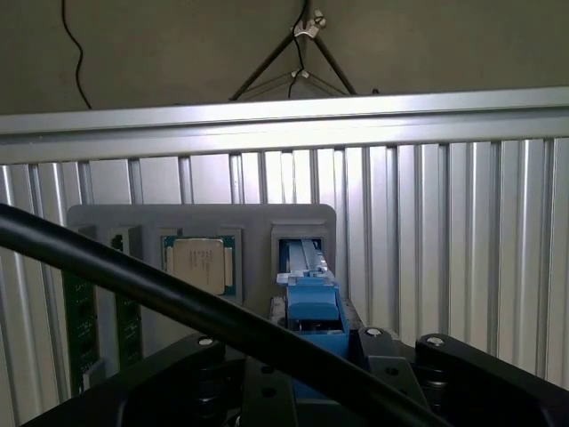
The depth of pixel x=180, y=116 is 265 mm.
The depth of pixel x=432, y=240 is 274 mm.
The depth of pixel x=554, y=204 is 272 mm.
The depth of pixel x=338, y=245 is 274 mm.
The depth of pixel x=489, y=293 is 278 mm.
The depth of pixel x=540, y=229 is 274 mm.
